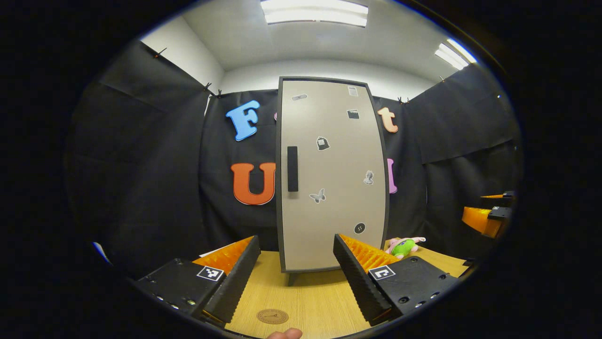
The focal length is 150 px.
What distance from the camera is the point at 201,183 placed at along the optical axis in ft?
2.902

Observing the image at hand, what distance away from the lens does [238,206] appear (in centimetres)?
87.8

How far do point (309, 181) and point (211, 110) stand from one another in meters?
1.077

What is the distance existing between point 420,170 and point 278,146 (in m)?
1.141

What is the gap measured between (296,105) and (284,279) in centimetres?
82.2

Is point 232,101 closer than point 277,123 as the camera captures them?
No

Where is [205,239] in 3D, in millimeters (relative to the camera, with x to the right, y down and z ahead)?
(-666, 553, 807)

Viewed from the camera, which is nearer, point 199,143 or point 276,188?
point 276,188

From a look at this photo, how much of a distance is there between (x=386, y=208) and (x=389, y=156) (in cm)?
73.2

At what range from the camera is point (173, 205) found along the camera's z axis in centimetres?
64.4

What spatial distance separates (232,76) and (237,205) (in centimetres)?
191.2

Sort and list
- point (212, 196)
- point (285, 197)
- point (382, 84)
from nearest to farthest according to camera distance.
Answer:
1. point (285, 197)
2. point (212, 196)
3. point (382, 84)

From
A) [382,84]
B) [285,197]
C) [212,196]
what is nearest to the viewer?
[285,197]

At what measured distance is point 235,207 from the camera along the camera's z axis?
0.876 metres

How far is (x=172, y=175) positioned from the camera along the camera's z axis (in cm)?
67.4

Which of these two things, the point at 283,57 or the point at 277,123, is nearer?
the point at 277,123

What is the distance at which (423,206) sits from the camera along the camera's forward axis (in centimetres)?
88.5

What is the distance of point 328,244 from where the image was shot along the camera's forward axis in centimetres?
44.4

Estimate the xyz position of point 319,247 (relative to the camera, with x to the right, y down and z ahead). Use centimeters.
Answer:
(6.7, 29.1, 44.2)

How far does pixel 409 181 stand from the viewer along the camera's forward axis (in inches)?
37.19

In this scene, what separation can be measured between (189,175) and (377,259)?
1.069 meters

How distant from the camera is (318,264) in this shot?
1.423ft

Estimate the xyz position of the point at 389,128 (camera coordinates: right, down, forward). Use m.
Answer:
(0.750, -0.398, 1.046)
